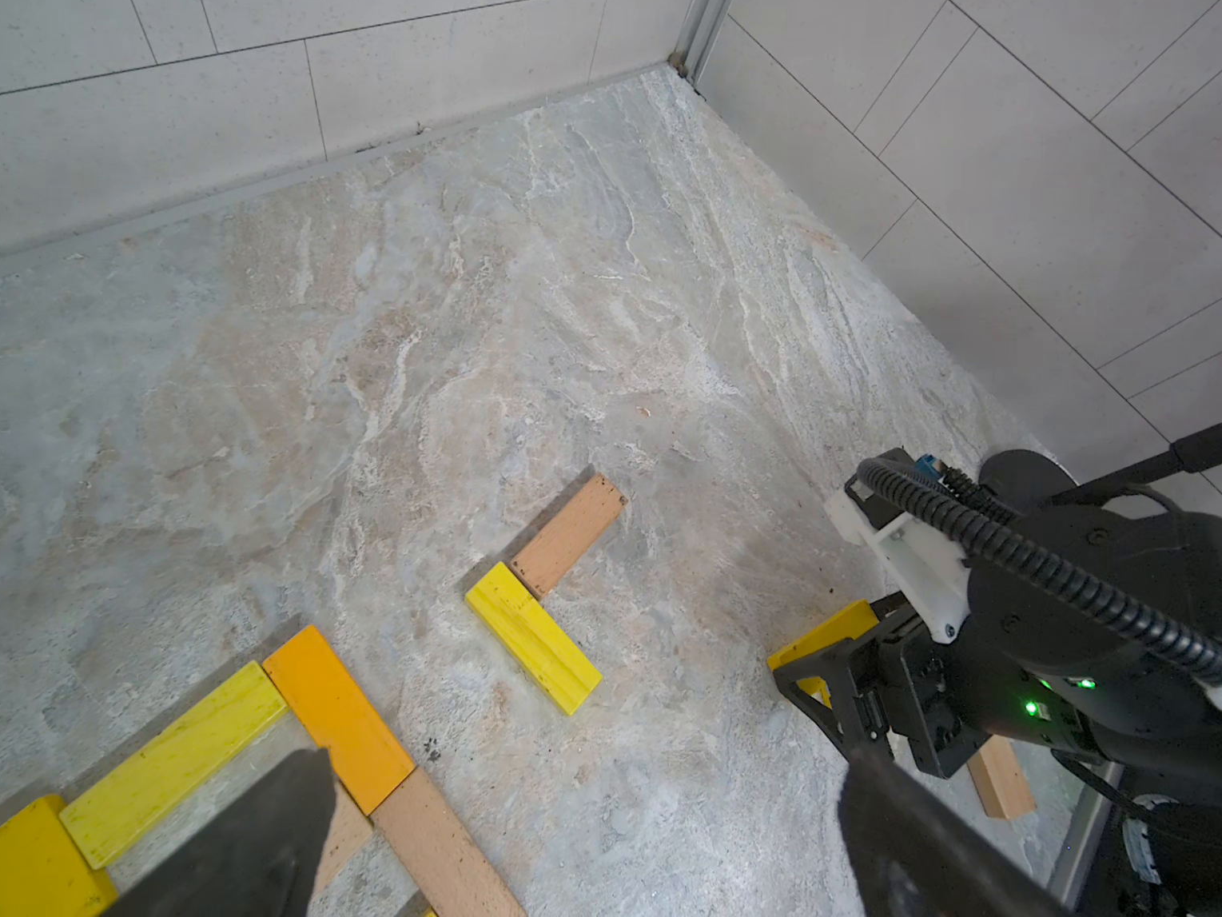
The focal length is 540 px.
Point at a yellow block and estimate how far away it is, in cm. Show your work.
Pixel: (552, 659)
Edges: (482, 578), (586, 697)
Size in pixels = √((586 − 482)² + (697 − 578)²) = 158 px
True size ≈ 8.9 cm
Depth = focal length × true size ÷ size in pixels = 540 × 8.9 ÷ 158 = 30.4 cm
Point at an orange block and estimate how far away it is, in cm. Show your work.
Pixel: (371, 762)
Edges: (286, 643), (391, 791)
Size in pixels = √((391 − 286)² + (791 − 643)²) = 181 px
True size ≈ 8.7 cm
Depth = focal length × true size ÷ size in pixels = 540 × 8.7 ÷ 181 = 26.0 cm
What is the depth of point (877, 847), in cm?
8.0
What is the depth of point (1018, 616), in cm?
19.4
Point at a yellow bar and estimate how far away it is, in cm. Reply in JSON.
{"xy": [29, 871], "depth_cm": 22.2}
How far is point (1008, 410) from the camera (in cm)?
54.3
